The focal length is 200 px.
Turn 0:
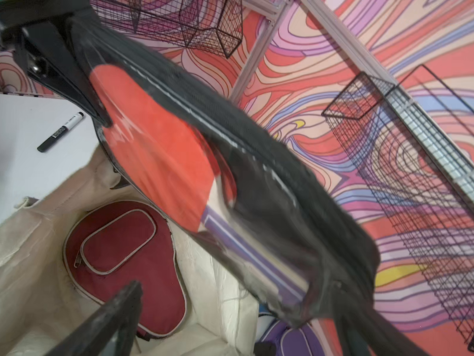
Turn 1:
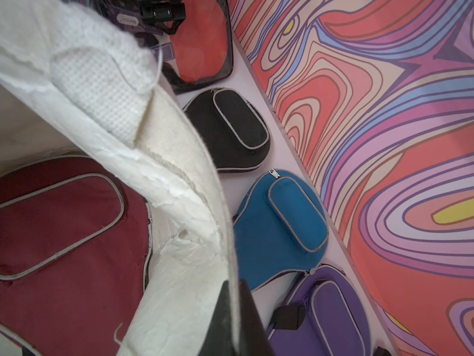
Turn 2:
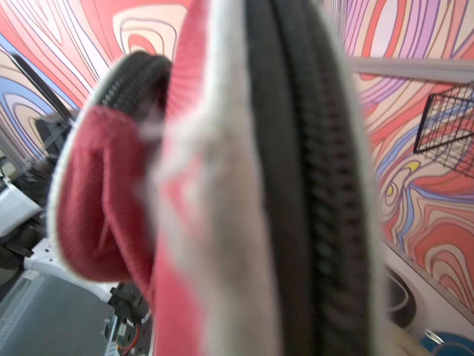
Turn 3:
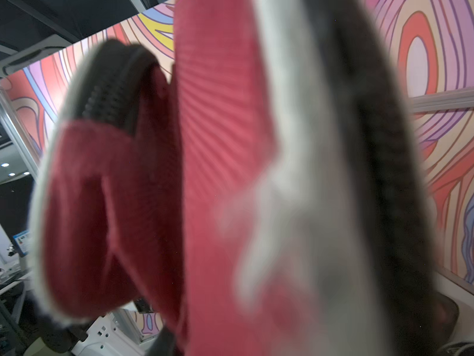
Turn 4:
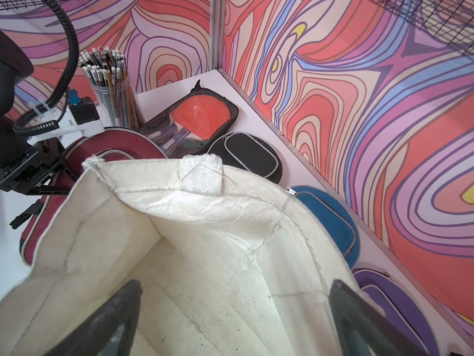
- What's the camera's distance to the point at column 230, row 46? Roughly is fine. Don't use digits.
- twenty-seven inches
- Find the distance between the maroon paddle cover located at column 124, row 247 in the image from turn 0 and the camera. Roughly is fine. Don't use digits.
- sixteen inches
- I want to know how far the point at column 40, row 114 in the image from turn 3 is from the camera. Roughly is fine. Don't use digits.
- twenty-five inches
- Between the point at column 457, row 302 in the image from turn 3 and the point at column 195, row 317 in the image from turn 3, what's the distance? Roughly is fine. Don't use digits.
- twenty-nine inches
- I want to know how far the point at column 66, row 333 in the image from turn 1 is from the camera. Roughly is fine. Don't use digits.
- nine inches
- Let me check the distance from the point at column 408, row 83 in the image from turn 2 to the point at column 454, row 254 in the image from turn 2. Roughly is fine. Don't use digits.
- fifteen inches
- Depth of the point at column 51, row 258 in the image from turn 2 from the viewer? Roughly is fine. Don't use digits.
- seventeen inches
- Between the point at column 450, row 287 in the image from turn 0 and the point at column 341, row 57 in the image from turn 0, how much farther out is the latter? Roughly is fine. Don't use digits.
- five inches
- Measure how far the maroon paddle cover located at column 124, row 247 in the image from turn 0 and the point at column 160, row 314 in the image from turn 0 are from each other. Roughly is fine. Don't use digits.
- six inches
